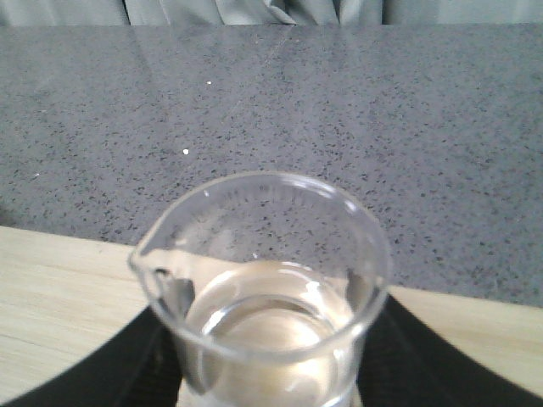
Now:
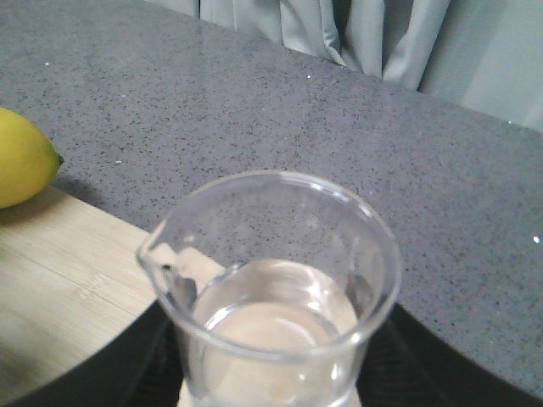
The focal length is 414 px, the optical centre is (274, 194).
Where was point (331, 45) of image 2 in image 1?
[272, 4]
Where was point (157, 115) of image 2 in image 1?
[83, 118]
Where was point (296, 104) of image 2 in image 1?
[246, 69]
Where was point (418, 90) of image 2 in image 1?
[383, 22]
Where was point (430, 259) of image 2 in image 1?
[450, 177]
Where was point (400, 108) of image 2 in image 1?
[367, 42]
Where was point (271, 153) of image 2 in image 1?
[224, 120]
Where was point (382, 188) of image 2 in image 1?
[366, 120]
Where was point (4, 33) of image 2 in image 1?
out of view
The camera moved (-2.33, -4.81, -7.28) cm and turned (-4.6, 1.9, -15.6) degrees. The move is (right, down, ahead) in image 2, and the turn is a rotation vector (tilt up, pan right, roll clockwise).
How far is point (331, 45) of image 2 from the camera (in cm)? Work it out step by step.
Match in image 1: (272, 4)
Lens distortion: small
Without the rotation = (272, 4) rotated by (4.6, -1.9, 15.6) degrees = (316, -32)
Parallax in y = -32 - 45 = -77 px
Pixels from centre = -32 - 194 = -226 px
Depth = (focal length * move down - pixels from centre * move ahead) / parallax = (414 * (-4.81) - (-226) * (-7.28)) / (-77) = (-1991.34 - 1645.28) / (-77) = -3636.62 / (-77) = 47.2 cm
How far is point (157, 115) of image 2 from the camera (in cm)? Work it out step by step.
Match in image 1: (83, 118)
Lens distortion: small
Without the rotation = (83, 118) rotated by (4.6, -1.9, 15.6) degrees = (95, 29)
Parallax in y = 29 - 115 = -86 px
Pixels from centre = 29 - 194 = -165 px
Depth = (focal length * move down - pixels from centre * move ahead) / parallax = (414 * (-4.81) - (-165) * (-7.28)) / (-86) = (-1991.34 - 1201.2) / (-86) = -3192.54 / (-86) = 37.1 cm
